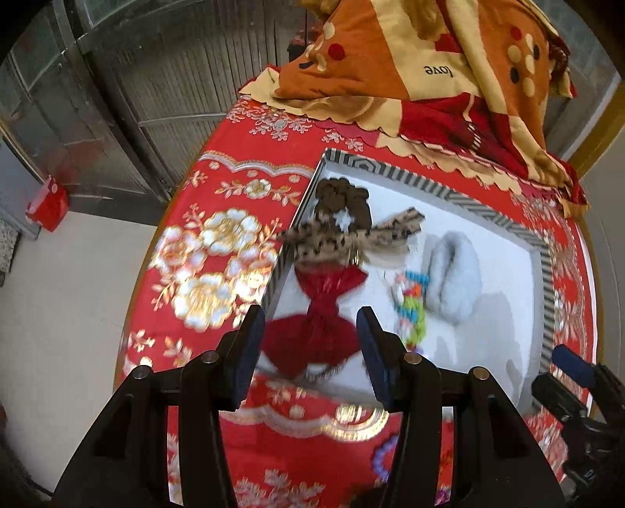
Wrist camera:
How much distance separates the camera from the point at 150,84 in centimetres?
~52 centimeters
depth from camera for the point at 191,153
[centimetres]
~85 centimeters
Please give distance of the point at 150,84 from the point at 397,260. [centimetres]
~89 centimeters
